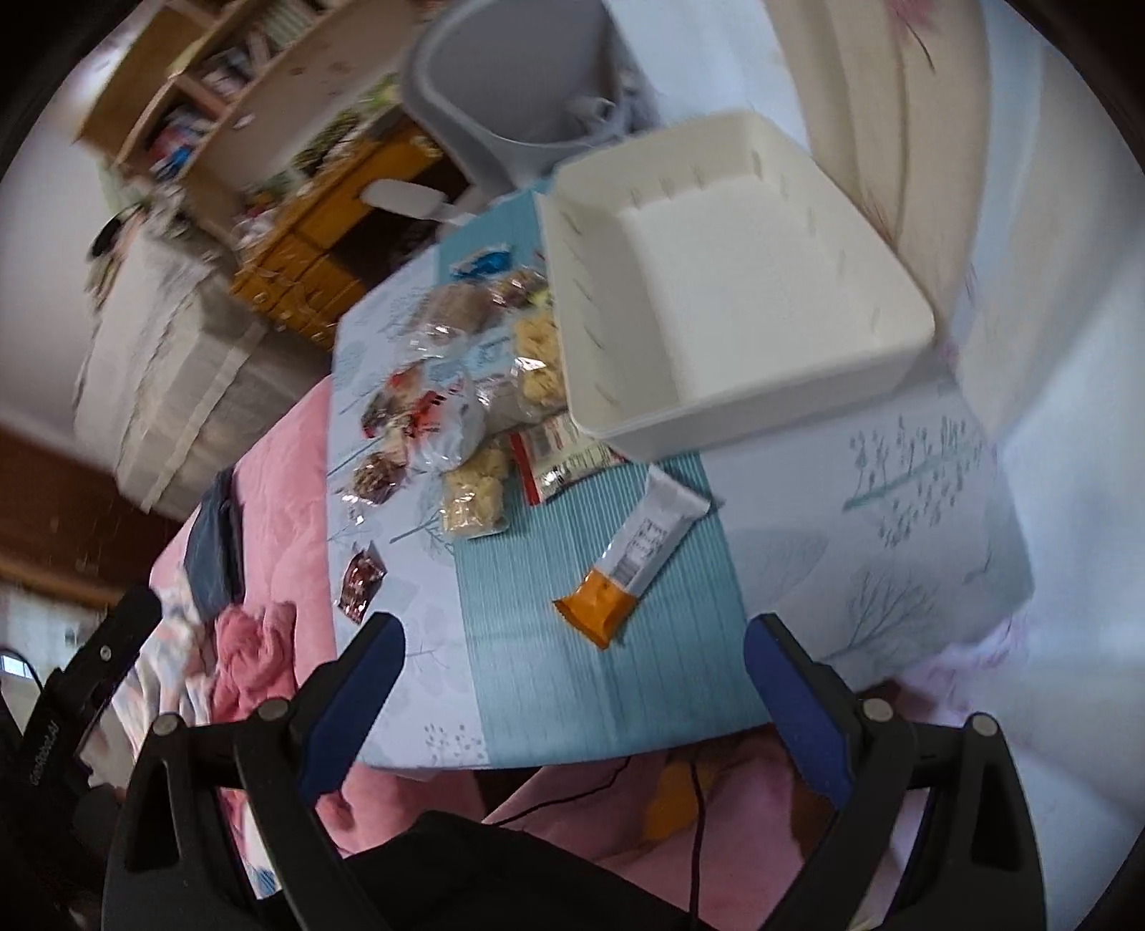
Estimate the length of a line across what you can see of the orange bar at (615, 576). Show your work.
Actual span ~ 13.0 cm
Edges: (576, 630), (683, 484)
Span in the image = sqrt((683 - 576)**2 + (630 - 484)**2) = 181 px
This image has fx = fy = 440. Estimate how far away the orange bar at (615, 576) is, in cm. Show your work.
Depth = focal length * actual span / span in the image = 440 * 13.0 / 181 = 31.6 cm
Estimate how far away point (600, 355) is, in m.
0.36
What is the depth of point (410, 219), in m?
1.42
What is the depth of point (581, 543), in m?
0.34
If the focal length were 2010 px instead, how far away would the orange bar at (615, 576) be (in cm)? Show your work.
Depth = focal length * actual span / span in the image = 2010 * 13.0 / 181 = 144.4 cm
